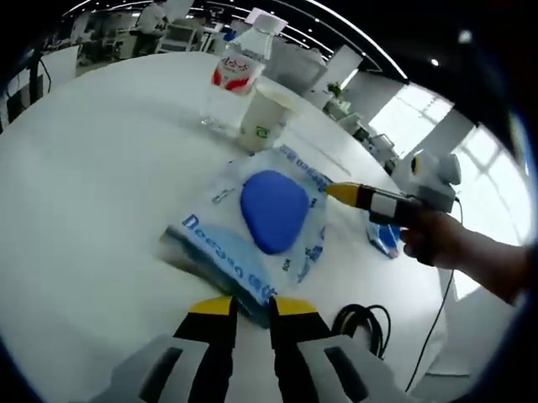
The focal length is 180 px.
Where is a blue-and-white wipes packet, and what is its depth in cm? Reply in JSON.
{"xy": [212, 232], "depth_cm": 13.4}
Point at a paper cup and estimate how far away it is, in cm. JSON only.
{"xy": [264, 122], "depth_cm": 21.3}
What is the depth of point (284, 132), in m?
0.302
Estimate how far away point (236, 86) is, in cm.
18.8
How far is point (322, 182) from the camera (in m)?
0.242
